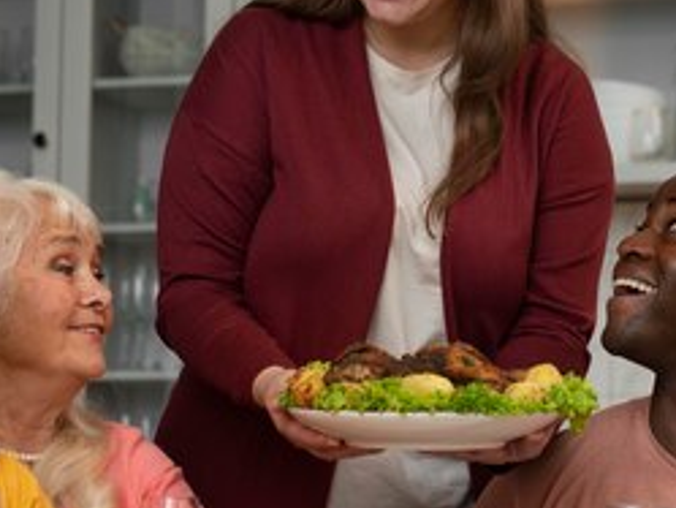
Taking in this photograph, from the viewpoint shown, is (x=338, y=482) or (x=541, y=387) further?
(x=338, y=482)

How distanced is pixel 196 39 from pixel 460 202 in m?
2.01

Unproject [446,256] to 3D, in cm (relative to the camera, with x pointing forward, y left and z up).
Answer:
(249, -13, 0)

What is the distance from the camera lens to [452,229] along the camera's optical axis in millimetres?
2484

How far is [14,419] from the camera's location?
7.69 feet

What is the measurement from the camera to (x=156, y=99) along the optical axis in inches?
177

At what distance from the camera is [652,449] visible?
2364 mm

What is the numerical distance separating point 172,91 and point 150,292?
43 centimetres

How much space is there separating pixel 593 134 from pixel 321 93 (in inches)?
13.3

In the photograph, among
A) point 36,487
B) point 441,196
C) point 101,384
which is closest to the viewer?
point 36,487

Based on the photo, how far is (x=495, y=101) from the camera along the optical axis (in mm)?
2526

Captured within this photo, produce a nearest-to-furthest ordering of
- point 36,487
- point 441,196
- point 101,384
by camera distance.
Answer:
point 36,487 → point 441,196 → point 101,384

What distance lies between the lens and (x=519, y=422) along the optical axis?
210 cm

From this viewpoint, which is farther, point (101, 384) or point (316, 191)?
point (101, 384)

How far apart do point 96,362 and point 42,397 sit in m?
0.07

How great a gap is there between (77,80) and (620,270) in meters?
2.28

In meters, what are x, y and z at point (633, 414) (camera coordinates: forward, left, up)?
(2.43, -0.34, -0.19)

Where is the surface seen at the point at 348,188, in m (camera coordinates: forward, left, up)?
(2.50, -0.01, 0.08)

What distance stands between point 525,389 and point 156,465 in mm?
467

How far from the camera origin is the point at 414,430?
81.6 inches

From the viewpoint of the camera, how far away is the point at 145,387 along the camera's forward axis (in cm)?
440

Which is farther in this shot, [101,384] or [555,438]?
[101,384]

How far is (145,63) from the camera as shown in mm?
4467
